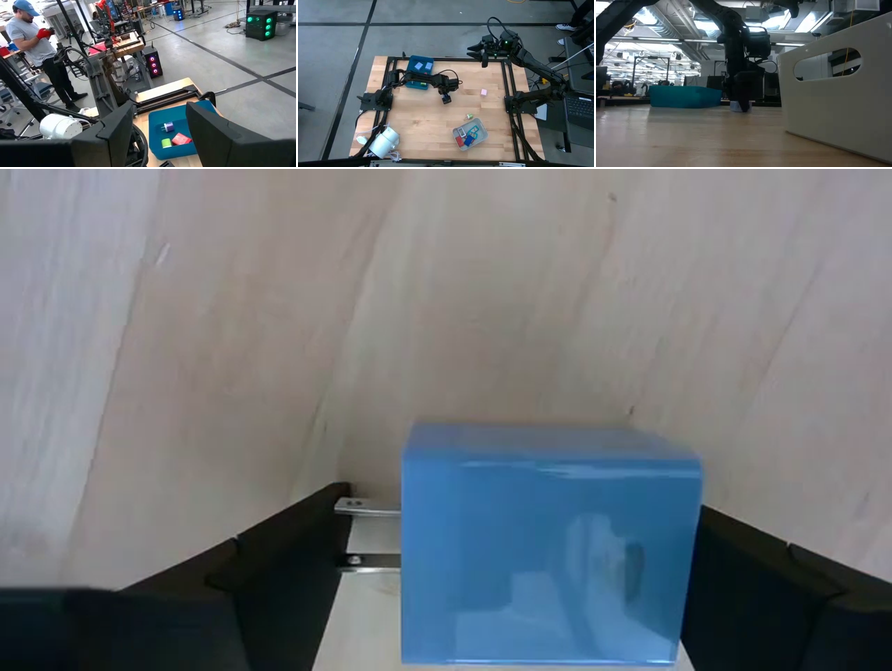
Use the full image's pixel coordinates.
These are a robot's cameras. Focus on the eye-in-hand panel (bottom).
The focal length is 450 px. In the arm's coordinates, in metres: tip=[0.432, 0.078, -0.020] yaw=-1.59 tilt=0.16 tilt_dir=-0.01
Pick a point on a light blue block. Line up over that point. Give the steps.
Light blue block: at (551, 545)
Where the gripper would land: (491, 503)
Offset right in the picture ≈ 0.007 m
Offset up in the picture ≈ 0.005 m, after correcting for the viewing angle (in raw pixels, the point is below the landing spot)
Picture right, in the arm's axes = (cos(yaw), sin(yaw)) = (cos(-1.59), sin(-1.59)) = (-0.019, -1.000)
Picture up, in the arm's axes = (-sin(yaw), cos(yaw)) = (1.000, -0.019)
Move = offset right × picture right + offset up × picture up = 0.007 × (-0.019, -1.000) + 0.005 × (1.000, -0.019) = (0.005, -0.007) m
New position = tip + move = (0.432, 0.078) + (0.005, -0.007) = (0.437, 0.071) m
Distance to move = √(0.005² + (-0.007)²) = 0.009 m
Lined up before the move (within 0.02 m)? 0.009 < 0.02, so yes
